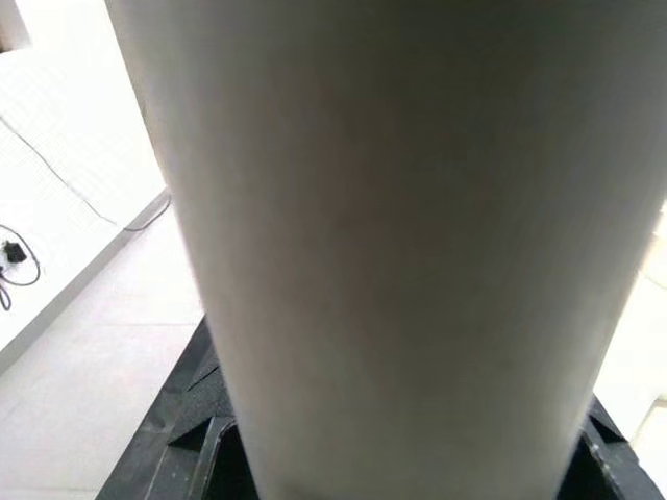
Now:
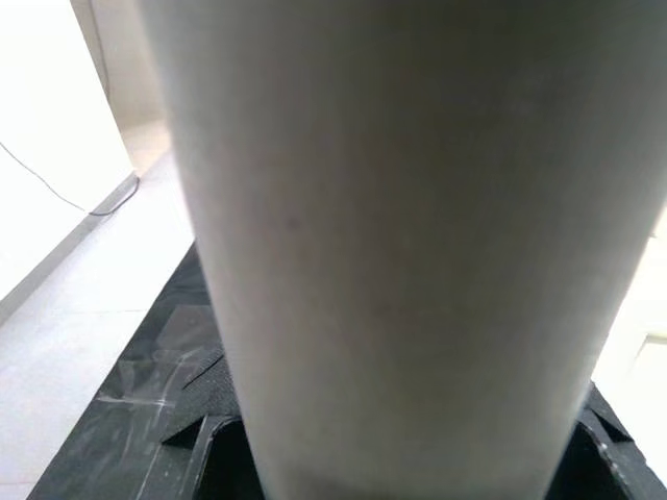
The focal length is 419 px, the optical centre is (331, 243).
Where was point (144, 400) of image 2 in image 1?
hidden
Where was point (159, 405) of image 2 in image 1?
hidden
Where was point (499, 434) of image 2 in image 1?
out of view
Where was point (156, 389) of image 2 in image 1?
hidden
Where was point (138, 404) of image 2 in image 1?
hidden
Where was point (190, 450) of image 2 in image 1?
on the gripper
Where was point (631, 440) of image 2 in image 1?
on the gripper
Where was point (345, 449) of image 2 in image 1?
out of view
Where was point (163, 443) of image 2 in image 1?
on the gripper
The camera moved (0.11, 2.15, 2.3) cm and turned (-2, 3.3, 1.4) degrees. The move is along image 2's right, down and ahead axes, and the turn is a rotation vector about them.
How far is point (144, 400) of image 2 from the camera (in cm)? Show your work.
In image 1: hidden, so can't triangulate
Estimated depth: about 22.0 cm
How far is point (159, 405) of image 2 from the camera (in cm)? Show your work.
In image 1: hidden, so can't triangulate
Estimated depth: about 21.6 cm
